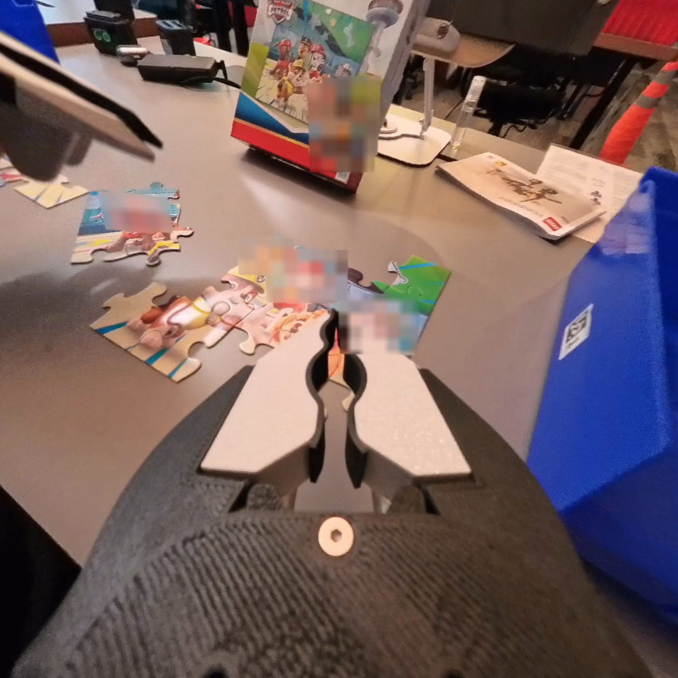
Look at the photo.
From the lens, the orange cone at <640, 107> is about 1825 millimetres away.
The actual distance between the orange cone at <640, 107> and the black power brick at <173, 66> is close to 2752 millimetres.
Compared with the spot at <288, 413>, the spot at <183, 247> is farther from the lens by 200 millimetres.
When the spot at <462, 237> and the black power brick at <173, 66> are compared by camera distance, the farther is the black power brick at <173, 66>.
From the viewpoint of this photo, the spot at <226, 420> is 76 millimetres away.
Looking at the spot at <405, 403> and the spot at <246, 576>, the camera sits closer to the spot at <246, 576>.
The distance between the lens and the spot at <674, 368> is 250 millimetres.
